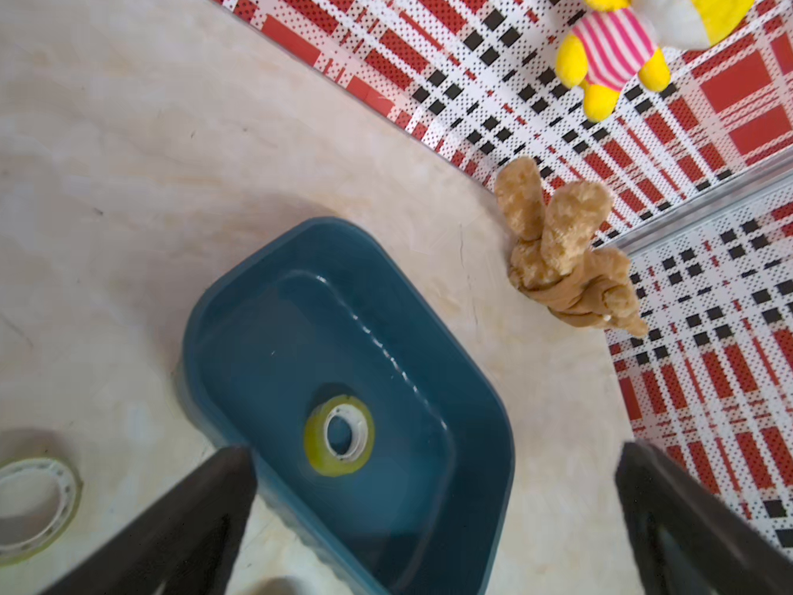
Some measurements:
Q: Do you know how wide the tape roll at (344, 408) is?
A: 5.1 cm
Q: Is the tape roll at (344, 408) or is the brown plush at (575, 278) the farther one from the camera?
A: the brown plush
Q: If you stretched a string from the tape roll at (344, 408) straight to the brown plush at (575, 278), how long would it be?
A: 35.4 cm
